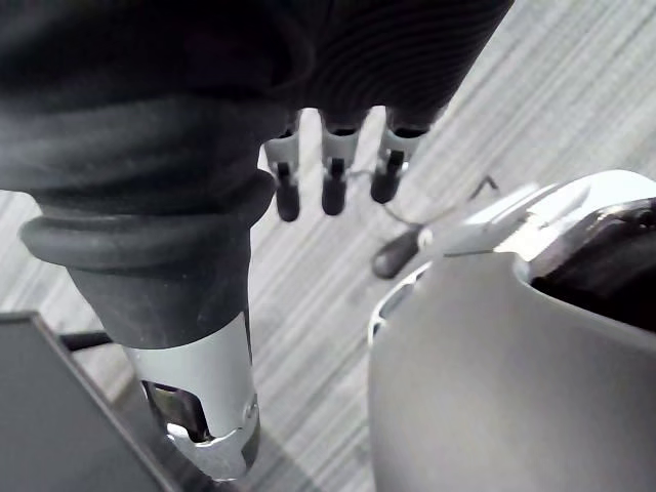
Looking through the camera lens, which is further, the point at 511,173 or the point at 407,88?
the point at 511,173

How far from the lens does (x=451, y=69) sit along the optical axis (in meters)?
0.09

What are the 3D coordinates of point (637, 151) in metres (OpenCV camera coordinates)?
(0.466, -0.158, 0.445)

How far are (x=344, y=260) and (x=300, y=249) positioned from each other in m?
0.09

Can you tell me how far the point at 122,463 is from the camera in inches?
16.01

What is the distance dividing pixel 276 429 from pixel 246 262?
637 millimetres

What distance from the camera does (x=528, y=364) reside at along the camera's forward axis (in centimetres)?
12.6

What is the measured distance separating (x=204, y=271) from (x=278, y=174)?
122 millimetres

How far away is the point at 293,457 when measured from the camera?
1.965 feet

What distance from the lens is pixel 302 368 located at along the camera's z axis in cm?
60.2

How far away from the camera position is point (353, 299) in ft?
1.90

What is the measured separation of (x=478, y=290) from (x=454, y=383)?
62mm

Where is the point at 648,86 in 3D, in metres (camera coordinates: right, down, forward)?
(0.486, -0.255, 0.441)

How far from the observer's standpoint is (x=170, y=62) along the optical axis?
4.5 cm

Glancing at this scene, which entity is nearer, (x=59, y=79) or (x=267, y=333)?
(x=59, y=79)

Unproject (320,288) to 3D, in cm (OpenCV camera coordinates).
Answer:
(0.1, 5.8, 59.9)

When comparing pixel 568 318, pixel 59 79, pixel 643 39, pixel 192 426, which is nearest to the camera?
pixel 59 79

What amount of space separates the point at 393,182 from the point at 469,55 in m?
0.11

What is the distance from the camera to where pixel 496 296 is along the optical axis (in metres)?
0.17

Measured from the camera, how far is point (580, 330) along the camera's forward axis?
123 millimetres

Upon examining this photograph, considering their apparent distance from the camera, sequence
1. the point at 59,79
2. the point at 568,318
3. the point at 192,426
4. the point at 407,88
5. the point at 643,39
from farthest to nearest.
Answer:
the point at 643,39
the point at 568,318
the point at 407,88
the point at 192,426
the point at 59,79

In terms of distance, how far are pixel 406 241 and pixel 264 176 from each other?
0.50 m

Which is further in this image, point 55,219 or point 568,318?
point 568,318
